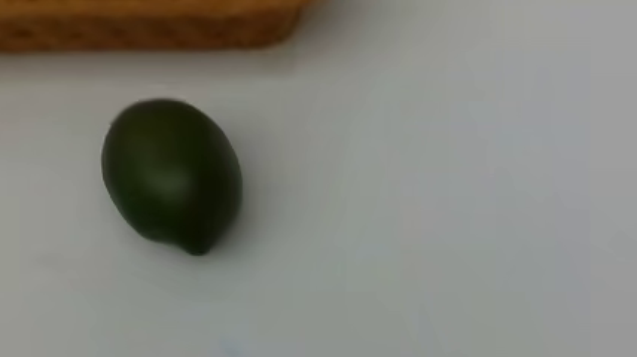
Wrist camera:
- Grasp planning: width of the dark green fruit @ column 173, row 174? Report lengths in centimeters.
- 6.6 centimeters, roughly.
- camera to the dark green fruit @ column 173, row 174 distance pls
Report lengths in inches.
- It's roughly 15.3 inches from the lens.
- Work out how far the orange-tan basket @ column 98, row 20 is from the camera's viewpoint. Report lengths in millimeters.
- It's roughly 450 millimeters from the lens.
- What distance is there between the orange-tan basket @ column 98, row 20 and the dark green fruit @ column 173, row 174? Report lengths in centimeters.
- 11.4 centimeters or so.
